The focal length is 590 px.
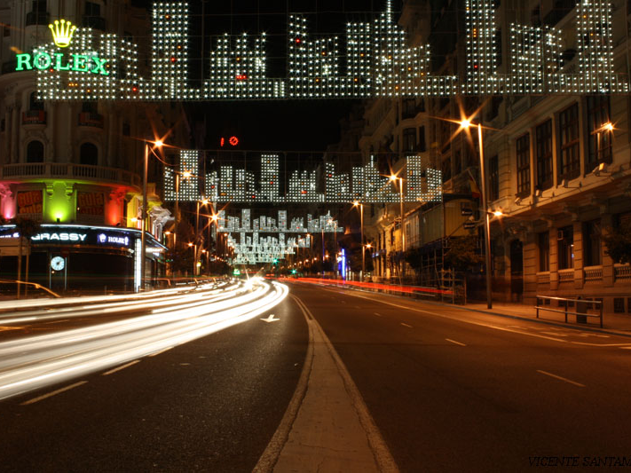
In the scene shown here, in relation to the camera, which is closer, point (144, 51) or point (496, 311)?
point (144, 51)

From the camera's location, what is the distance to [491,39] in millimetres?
23870

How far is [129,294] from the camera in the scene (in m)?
33.9

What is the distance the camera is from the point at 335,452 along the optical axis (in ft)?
17.6

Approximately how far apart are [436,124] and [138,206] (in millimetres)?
28792

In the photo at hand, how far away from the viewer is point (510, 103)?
37.0 m

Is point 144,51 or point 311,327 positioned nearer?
point 311,327

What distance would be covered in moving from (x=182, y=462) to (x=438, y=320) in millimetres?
18746

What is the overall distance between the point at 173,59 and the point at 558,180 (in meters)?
21.1

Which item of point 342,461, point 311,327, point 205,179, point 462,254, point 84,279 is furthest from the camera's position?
point 205,179

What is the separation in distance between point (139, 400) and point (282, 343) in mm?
6923

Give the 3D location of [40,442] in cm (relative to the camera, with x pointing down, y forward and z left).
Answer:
(198, 563, 264)

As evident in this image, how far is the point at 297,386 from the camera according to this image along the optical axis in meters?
8.65

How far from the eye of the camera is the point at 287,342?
47.8 ft

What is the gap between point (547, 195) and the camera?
31.3 meters

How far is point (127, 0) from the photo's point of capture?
1903 inches

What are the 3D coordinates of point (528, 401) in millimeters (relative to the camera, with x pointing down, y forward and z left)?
(2155, 7650, -2780)

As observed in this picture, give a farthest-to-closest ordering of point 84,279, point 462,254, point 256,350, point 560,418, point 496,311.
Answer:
point 84,279
point 462,254
point 496,311
point 256,350
point 560,418

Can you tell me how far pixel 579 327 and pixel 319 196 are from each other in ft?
79.7

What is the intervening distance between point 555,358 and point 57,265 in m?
39.1

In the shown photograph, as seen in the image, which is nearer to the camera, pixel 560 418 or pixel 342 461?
pixel 342 461

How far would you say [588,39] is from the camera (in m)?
28.0

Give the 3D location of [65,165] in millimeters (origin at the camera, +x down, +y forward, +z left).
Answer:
(-5115, 42264, 18035)
